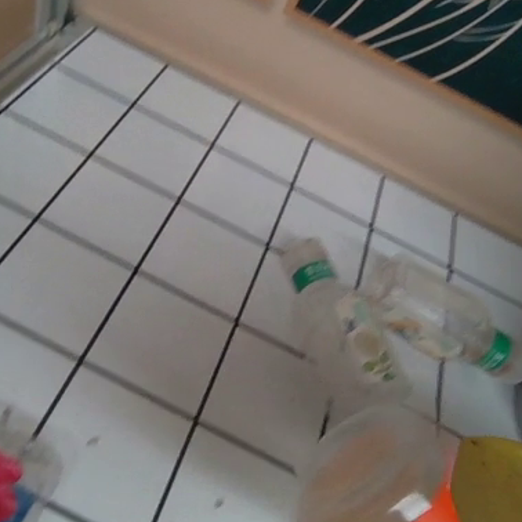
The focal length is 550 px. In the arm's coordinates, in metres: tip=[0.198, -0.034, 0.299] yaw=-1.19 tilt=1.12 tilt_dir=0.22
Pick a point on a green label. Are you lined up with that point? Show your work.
Green label: pixel (318, 271)
Going straight down, the gripper lands: below the image
Error right in the image ~ 0.193 m
Error up in the image ~ 0.252 m
Image right, in the arm's axes = (cos(yaw), sin(yaw)) = (cos(-1.19), sin(-1.19)) = (0.372, -0.928)
Image up, in the arm's axes = (-sin(yaw), cos(yaw)) = (0.928, 0.372)
Move = error right * image right + error up * image up = 0.193 * (0.372, -0.928) + 0.252 * (0.928, 0.372) = (0.306, -0.085) m
Goal = tip + move = (0.198, -0.034) + (0.306, -0.085) = (0.504, -0.119) m
Length of the move = sqrt(0.306**2 + (-0.085)**2) = 0.318 m
Lined up (within 0.02 m)? 0.318 >= 0.02, so no
